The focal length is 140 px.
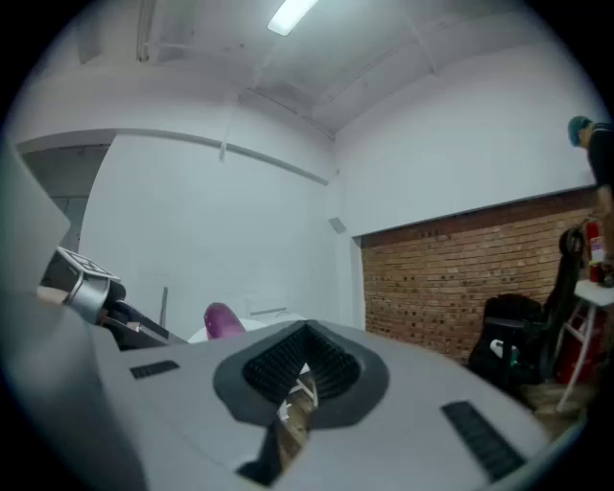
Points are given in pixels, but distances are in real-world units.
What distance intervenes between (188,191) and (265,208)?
0.623 meters

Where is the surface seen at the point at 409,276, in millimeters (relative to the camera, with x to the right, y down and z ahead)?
(997, 299, 1250)

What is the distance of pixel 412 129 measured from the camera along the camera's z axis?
3.511ft

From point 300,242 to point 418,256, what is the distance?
115.7 centimetres

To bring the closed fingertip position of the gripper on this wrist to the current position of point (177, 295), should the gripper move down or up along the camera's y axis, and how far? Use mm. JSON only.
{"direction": "down", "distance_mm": 271}

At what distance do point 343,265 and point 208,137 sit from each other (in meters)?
1.825

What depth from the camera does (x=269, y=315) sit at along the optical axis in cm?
106.5

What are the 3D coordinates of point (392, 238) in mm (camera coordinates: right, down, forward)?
(903, -87, 1419)

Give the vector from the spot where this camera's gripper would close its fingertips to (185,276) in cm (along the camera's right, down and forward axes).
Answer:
(-80.7, 14.8, 67.7)

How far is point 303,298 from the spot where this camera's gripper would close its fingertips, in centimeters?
129.2

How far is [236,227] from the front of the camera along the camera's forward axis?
1041mm

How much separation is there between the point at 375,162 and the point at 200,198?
68.75 inches

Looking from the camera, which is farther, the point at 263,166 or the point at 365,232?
the point at 365,232

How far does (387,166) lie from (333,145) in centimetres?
103.3

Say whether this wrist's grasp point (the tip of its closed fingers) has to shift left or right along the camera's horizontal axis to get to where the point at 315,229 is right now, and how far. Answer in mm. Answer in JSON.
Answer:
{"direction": "right", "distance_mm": 80}

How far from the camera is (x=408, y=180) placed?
1.160 meters

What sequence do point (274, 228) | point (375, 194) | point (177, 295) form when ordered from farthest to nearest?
point (375, 194), point (274, 228), point (177, 295)

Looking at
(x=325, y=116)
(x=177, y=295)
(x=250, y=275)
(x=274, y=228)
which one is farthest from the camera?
(x=325, y=116)

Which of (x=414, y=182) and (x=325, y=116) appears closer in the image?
(x=414, y=182)

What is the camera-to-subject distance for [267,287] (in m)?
1.126

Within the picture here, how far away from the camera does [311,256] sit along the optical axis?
56.80 inches

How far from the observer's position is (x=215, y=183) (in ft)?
3.168

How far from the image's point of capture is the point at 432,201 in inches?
39.43

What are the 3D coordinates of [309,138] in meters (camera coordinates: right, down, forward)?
(0.014, -1.400, 1.625)

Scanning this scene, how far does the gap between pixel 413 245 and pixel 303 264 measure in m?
1.103

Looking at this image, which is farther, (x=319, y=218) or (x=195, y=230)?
(x=319, y=218)

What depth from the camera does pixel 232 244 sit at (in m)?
1.009
